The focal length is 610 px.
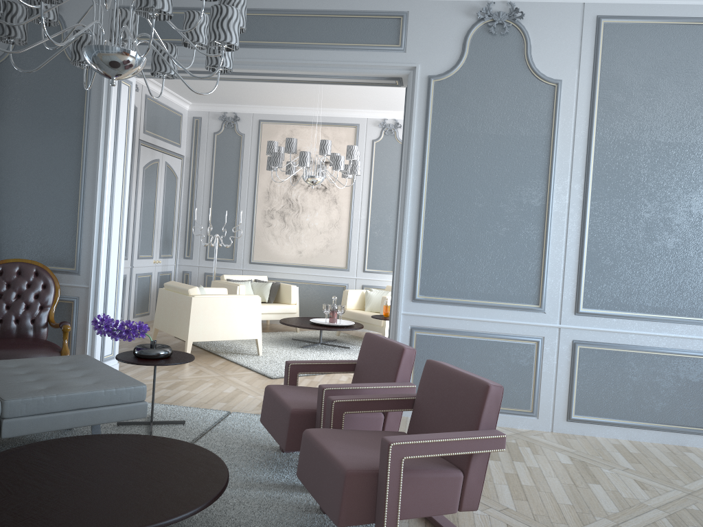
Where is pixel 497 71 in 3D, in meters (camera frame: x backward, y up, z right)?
(-3.82, 1.14, 0.91)

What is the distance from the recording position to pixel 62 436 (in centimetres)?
307

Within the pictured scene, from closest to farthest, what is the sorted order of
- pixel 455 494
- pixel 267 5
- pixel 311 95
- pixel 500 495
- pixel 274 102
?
pixel 455 494 → pixel 500 495 → pixel 267 5 → pixel 311 95 → pixel 274 102

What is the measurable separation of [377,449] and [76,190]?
304cm

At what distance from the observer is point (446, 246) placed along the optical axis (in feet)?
12.7

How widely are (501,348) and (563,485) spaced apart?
3.45ft

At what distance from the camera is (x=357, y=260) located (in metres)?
7.61

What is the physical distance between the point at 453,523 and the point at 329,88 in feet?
16.9

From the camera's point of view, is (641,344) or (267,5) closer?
(641,344)

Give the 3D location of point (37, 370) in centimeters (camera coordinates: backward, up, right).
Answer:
(-293, -57, -151)

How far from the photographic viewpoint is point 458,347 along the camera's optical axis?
385 cm

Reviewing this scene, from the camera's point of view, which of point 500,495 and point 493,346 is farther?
point 493,346

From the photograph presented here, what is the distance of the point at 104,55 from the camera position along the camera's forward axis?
2250mm

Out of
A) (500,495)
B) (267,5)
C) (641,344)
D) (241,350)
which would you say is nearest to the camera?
(500,495)

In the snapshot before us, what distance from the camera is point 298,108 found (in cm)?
762

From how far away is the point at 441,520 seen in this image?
237cm

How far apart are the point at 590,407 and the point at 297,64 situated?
113 inches

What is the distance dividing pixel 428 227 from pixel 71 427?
230 cm

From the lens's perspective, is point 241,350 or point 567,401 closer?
point 567,401

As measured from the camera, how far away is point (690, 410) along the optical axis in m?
3.67

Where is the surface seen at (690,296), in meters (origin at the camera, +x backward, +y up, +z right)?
(-3.67, -0.26, 2.05)

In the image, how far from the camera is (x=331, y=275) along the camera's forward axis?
7.65 metres

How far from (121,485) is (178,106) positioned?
633 centimetres
